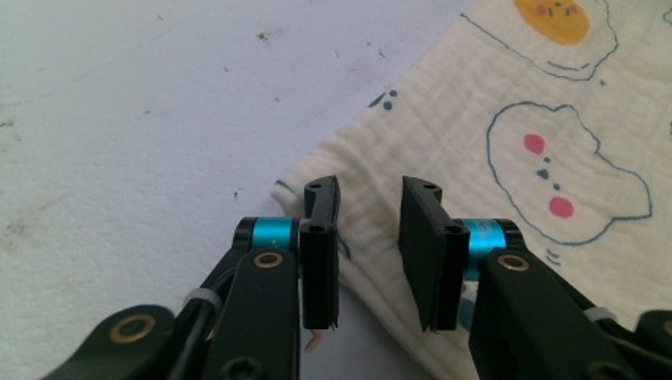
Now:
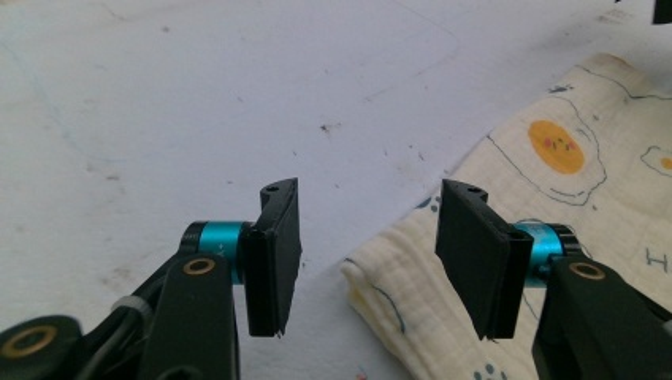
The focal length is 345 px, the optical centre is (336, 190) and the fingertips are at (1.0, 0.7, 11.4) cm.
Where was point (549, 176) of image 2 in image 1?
[544, 47]
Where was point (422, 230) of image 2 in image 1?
[371, 136]
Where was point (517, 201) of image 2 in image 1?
[503, 83]
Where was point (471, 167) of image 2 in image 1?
[438, 49]
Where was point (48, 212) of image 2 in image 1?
out of view
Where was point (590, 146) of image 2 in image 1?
[597, 8]
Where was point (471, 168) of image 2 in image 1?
[438, 51]
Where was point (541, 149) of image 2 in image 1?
[532, 19]
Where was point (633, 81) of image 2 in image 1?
out of view
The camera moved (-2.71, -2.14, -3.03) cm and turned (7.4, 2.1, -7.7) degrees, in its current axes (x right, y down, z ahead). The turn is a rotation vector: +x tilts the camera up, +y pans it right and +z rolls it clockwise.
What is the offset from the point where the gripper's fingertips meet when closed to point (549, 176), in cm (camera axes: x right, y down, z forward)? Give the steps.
Match in image 1: (544, 47)
Lens distortion: small
With the camera's turn undone = (544, 47) rotated by (-7.4, -2.1, 7.7) degrees = (533, 125)
Disparity in y = 125 - 176 = -51 px
Pixels from centre = 125 - 190 = -65 px
Depth = (focal length * move down - pixels from centre * move ahead) / disparity = (345 * (-2.14) - (-65) * (-3.03)) / (-51) = (-738.3 - 196.95) / (-51) = -935.25 / (-51) = 18.3 cm
Right of the camera = (x - centre x) * depth / focal length = (549 - 336) * 18.3 / 345 = 11.3 cm
Down from the camera = (y - centre y) * depth / focal length = (176 - 190) * 18.3 / 345 = -0.7 cm
Offset = (right, down, depth) - fingertips = (11.3, -0.7, 18.3) - (1.0, 0.7, 11.4) = (10.3, -1.4, 6.9) cm
Would the fingertips close on that exact spot? no
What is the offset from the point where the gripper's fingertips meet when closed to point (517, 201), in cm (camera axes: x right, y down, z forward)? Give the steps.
Match in image 1: (503, 83)
Lens distortion: small
With the camera's turn undone = (503, 83) rotated by (-7.4, -2.1, 7.7) degrees = (493, 153)
Disparity in y = 153 - 201 = -48 px
Pixels from centre = 153 - 190 = -37 px
Depth = (focal length * move down - pixels from centre * move ahead) / disparity = (345 * (-2.14) - (-37) * (-3.03)) / (-48) = (-738.3 - 112.11) / (-48) = -850.41 / (-48) = 17.7 cm
Right of the camera = (x - centre x) * depth / focal length = (517 - 336) * 17.7 / 345 = 9.3 cm
Down from the camera = (y - centre y) * depth / focal length = (201 - 190) * 17.7 / 345 = 0.6 cm
Offset = (right, down, depth) - fingertips = (9.3, 0.6, 17.7) - (1.0, 0.7, 11.4) = (8.3, -0.1, 6.3) cm
Would the fingertips close on that exact spot? no
